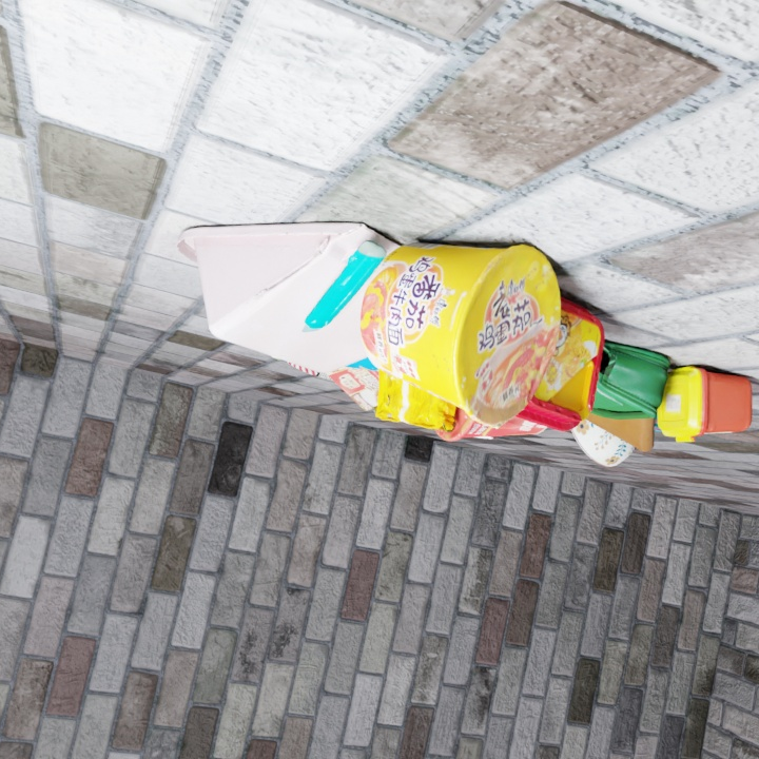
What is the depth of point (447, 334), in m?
0.700
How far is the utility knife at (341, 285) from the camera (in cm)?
82.0
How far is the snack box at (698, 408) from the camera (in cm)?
106.2
